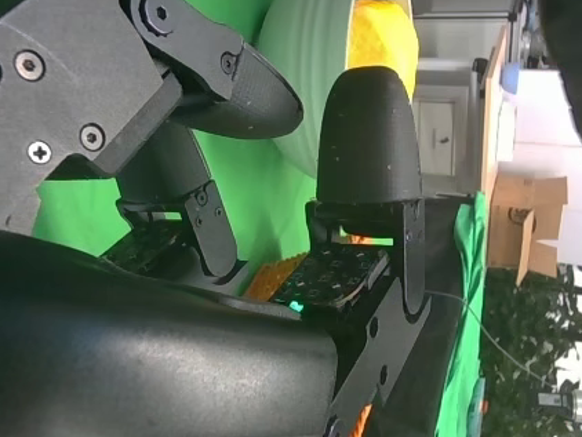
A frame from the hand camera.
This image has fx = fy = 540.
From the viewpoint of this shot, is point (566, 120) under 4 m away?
yep
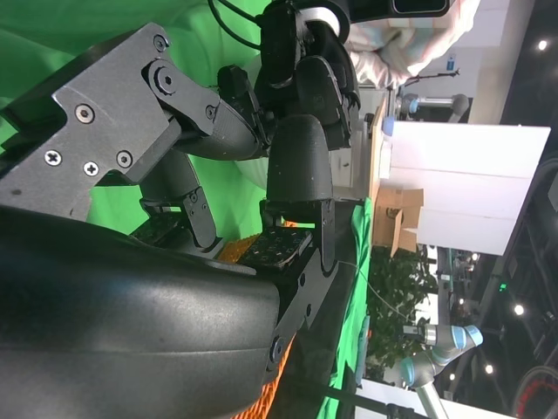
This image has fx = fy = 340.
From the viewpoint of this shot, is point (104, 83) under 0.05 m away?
nope
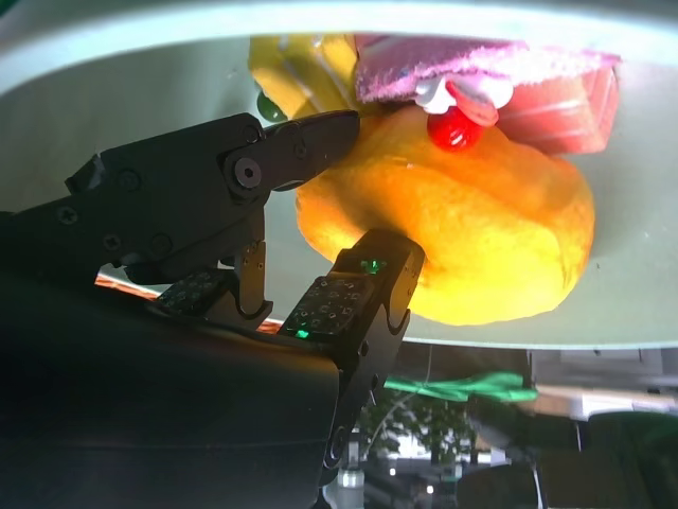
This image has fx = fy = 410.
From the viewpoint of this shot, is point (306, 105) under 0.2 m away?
yep
